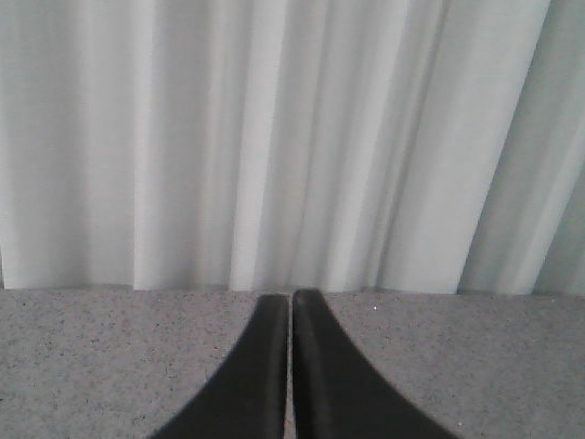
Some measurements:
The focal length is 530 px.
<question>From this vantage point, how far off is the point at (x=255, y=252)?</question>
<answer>67.0 centimetres</answer>
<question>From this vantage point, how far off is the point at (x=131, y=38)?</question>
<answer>55.8 centimetres</answer>
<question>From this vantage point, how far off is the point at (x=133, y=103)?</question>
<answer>57.5 centimetres</answer>
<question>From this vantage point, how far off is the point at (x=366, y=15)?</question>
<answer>56.8 centimetres</answer>
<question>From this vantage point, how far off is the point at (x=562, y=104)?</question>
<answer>64.7 centimetres</answer>
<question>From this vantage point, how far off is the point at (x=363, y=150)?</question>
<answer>62.2 centimetres</answer>
